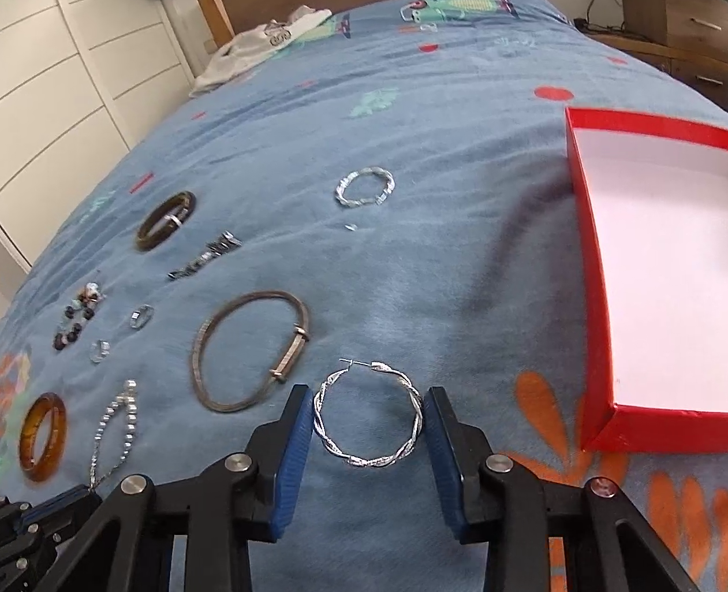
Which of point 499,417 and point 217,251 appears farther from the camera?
point 217,251

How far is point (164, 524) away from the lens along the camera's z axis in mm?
59

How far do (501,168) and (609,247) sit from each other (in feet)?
0.30

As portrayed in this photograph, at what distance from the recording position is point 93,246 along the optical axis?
1.126ft

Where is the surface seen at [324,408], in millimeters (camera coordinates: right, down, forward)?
(-15, 42, 129)

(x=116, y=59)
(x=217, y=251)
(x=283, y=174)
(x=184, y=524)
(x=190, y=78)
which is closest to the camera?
(x=184, y=524)

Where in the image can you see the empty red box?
(707, 280)

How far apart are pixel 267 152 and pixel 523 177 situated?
0.25 m

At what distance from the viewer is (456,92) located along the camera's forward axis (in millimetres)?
335

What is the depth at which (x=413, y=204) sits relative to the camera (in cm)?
20.4

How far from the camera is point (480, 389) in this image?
0.12 meters

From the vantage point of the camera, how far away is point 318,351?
149 mm

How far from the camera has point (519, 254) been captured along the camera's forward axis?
0.16 metres

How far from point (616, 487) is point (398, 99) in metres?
0.40

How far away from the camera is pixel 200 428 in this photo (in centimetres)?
14.0

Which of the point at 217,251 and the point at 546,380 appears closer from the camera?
the point at 546,380

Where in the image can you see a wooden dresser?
(678,9)

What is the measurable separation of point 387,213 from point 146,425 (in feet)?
0.59

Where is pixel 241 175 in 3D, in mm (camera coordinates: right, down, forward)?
(-116, -115, 310)

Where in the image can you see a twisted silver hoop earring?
(369, 419)
